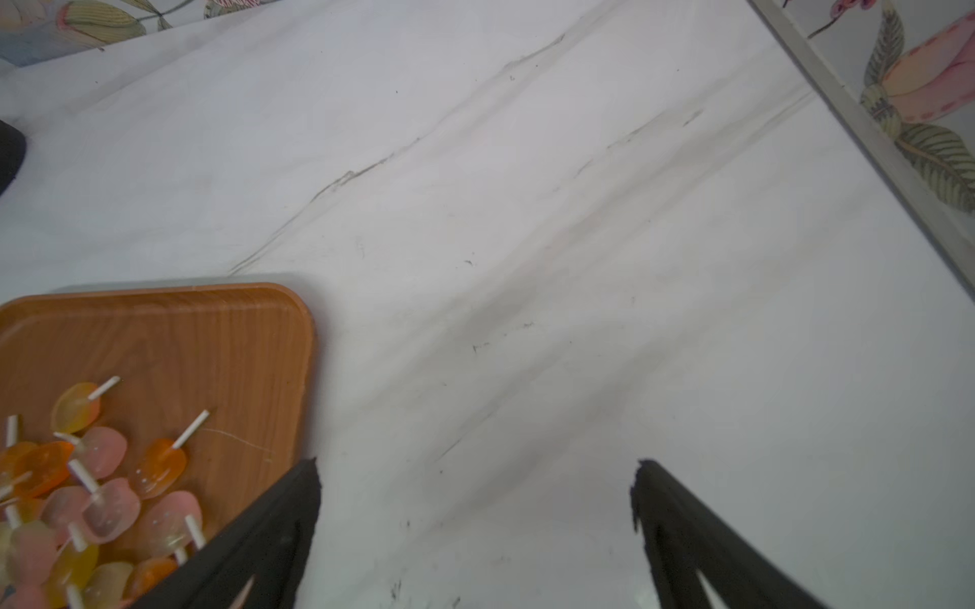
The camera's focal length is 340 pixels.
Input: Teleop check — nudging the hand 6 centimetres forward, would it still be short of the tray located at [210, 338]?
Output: yes
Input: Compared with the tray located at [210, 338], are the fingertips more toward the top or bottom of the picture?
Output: bottom
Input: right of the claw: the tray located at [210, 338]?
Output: no
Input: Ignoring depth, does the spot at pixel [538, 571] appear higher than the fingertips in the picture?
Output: no
